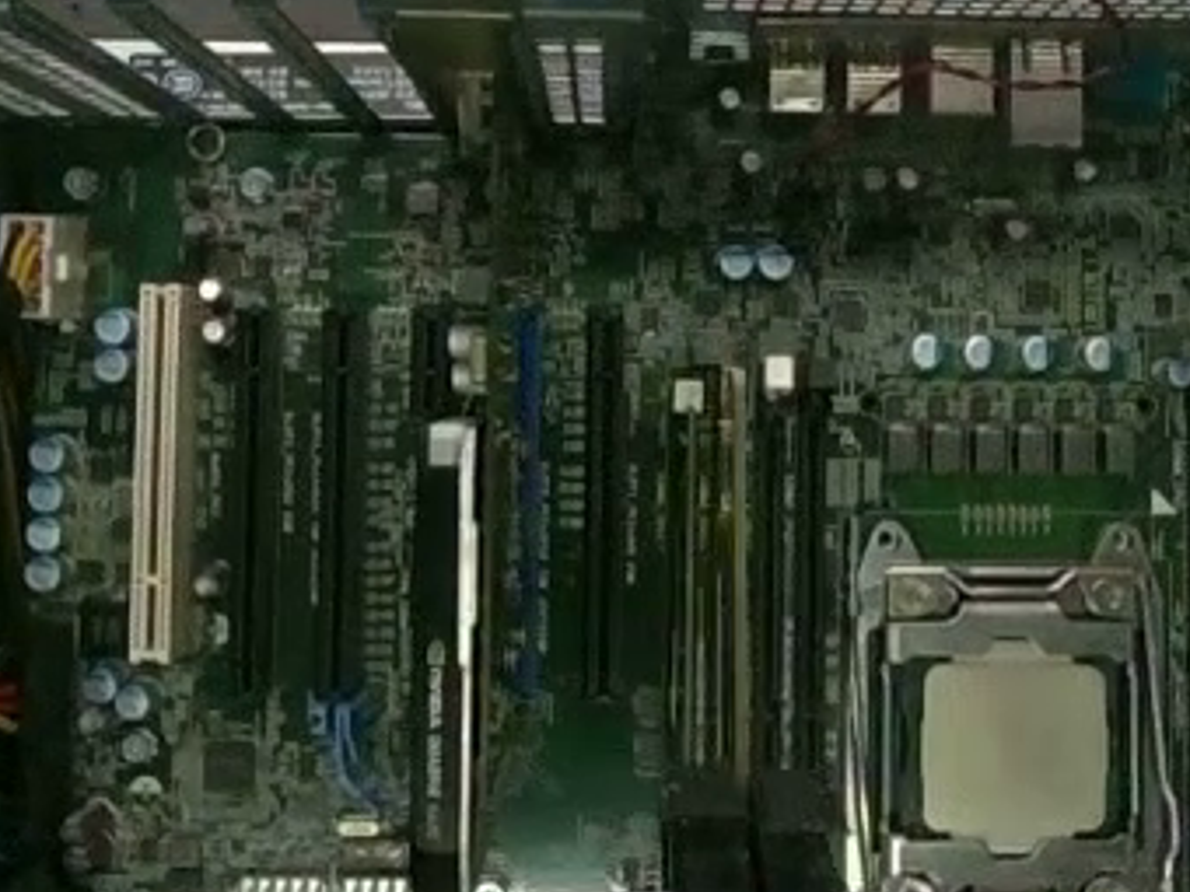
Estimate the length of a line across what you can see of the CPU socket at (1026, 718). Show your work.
Actual span ≈ 7.4 cm
Edges: (852, 718), (1163, 718)
Span in pixels = 1163 - 852 = 311 px
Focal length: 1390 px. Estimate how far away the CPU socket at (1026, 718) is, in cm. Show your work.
Distance from the camera = focal length × actual span / span in pixels = 1390 × 7.4 / 311 = 33.1 cm
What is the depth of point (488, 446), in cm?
25.8
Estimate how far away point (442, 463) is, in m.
0.26
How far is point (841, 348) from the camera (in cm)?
33.3
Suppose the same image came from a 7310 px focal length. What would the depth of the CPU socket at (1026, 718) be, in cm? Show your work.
Distance from the camera = focal length × actual span / span in pixels = 7310 × 7.4 / 311 = 173.9 cm
